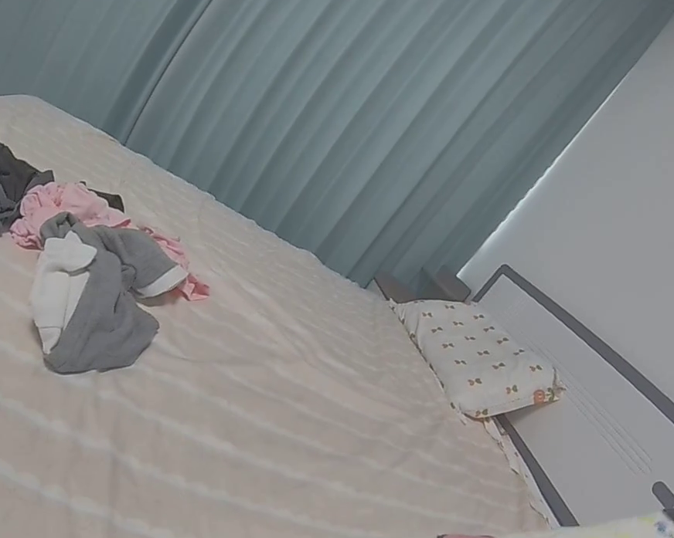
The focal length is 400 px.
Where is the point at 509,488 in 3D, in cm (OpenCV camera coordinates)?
(42.8, 53.8, 83.3)

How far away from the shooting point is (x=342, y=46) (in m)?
1.605

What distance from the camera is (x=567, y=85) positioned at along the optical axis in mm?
1749

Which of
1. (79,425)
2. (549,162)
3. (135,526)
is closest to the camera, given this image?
(135,526)

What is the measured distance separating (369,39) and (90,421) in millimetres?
1697

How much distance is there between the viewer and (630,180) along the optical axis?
1.377 meters

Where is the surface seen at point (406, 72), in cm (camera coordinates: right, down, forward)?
(27.8, -85.5, 167.0)

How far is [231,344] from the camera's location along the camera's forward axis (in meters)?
0.699

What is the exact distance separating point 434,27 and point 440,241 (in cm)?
100.1

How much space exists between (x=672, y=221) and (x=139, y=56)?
2.065 metres

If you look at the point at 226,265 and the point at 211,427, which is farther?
the point at 226,265

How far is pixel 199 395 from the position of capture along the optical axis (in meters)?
0.529

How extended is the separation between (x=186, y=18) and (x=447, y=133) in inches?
46.91

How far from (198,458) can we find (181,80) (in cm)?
157.4

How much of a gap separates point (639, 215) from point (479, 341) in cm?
77.6

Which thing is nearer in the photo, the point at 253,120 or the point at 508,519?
the point at 508,519

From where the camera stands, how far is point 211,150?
1678 mm

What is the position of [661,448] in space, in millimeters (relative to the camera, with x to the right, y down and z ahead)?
(830, 426, 749)

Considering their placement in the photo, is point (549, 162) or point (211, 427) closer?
point (211, 427)

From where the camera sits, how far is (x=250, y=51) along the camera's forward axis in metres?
1.564

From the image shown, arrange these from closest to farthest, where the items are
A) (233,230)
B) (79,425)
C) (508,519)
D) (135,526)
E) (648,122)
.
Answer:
(135,526) → (79,425) → (508,519) → (233,230) → (648,122)

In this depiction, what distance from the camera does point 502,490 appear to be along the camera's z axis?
80.6 centimetres

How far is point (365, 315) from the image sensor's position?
1335mm
